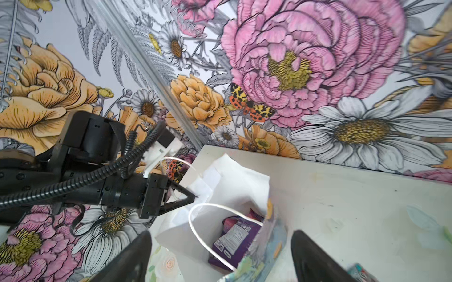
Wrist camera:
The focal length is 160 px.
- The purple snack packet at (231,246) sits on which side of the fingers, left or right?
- Right
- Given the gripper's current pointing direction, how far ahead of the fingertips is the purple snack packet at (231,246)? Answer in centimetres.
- ~17.8 cm
